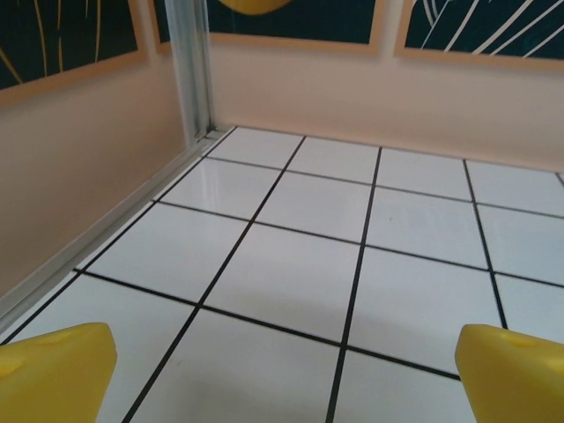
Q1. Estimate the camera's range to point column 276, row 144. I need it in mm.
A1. 452 millimeters

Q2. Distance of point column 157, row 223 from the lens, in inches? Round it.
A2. 12 inches

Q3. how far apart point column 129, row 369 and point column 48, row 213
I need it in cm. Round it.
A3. 19 centimeters

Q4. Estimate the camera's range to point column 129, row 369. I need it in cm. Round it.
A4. 20 centimeters

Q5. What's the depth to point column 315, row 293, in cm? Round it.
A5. 25 centimeters

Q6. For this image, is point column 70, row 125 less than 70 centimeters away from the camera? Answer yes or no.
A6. yes

